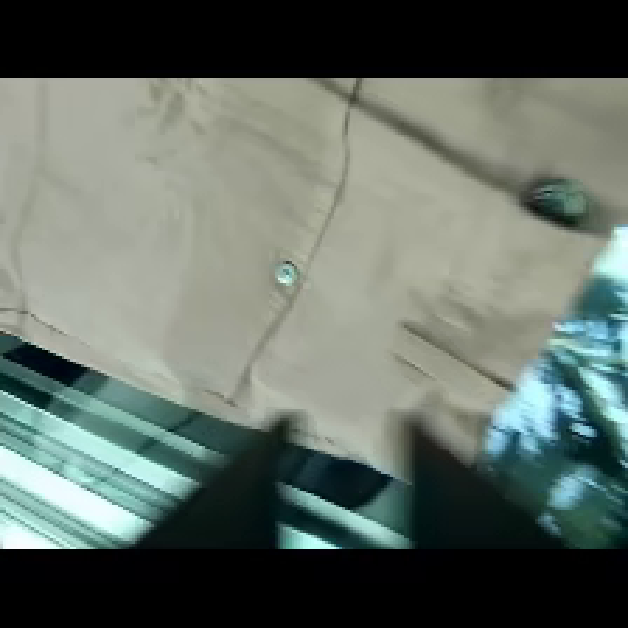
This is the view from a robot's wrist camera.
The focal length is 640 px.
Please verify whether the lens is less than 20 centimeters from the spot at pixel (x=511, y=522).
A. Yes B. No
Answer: A
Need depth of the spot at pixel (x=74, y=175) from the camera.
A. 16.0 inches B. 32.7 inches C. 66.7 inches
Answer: A
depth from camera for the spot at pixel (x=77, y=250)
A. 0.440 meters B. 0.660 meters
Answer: A
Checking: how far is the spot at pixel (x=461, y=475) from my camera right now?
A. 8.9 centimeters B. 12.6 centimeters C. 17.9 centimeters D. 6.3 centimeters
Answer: B
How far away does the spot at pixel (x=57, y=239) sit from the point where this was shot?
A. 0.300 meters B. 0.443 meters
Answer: B
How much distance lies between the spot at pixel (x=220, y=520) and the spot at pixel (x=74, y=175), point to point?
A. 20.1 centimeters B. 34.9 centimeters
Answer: B
